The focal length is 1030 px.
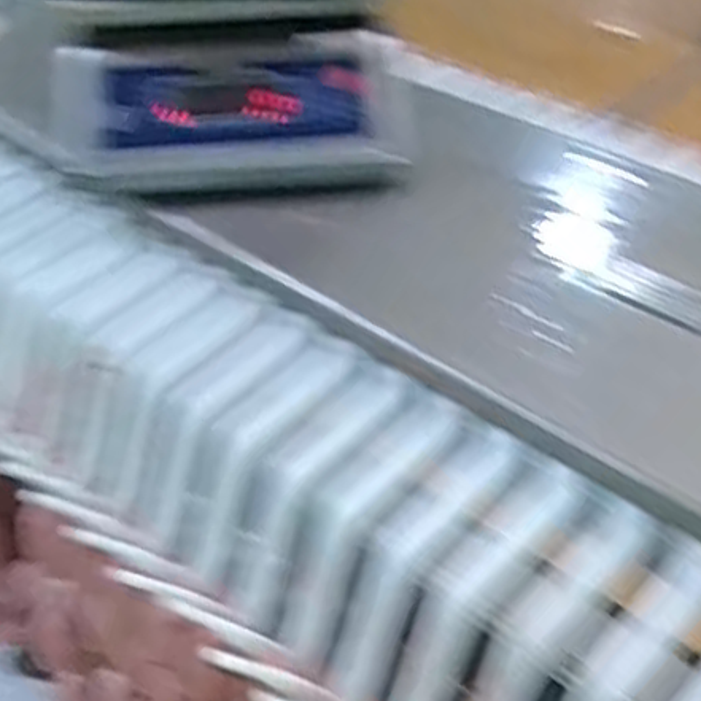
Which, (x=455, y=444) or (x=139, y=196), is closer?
(x=455, y=444)

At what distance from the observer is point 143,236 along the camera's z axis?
0.69 metres

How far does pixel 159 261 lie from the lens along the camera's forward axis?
67.1 centimetres

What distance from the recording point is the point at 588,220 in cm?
70.1

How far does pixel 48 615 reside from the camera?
27.84 inches

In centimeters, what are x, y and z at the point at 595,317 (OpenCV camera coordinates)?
(16.9, -2.3, 71.3)

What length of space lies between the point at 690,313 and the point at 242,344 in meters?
0.30

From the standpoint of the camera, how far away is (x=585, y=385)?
0.72 m

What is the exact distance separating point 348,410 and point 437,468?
0.07 m

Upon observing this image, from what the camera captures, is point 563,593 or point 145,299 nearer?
point 563,593

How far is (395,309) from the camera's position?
733mm

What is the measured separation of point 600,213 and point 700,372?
124 mm

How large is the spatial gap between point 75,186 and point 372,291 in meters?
0.22

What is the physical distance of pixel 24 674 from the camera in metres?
0.90

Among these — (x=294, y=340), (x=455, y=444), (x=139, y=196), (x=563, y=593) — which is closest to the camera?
(x=563, y=593)

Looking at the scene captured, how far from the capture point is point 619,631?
458 mm

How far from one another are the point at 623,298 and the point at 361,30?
261mm

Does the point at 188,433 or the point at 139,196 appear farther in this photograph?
the point at 139,196

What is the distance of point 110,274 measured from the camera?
26.20 inches

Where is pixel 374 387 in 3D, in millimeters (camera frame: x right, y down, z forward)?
(13, 21, 579)

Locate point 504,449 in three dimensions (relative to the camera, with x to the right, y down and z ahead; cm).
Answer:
(8.0, 5.1, 54.0)

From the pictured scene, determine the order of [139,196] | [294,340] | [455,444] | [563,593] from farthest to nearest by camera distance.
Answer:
[139,196], [294,340], [455,444], [563,593]

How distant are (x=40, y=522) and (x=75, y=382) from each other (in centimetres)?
9.9
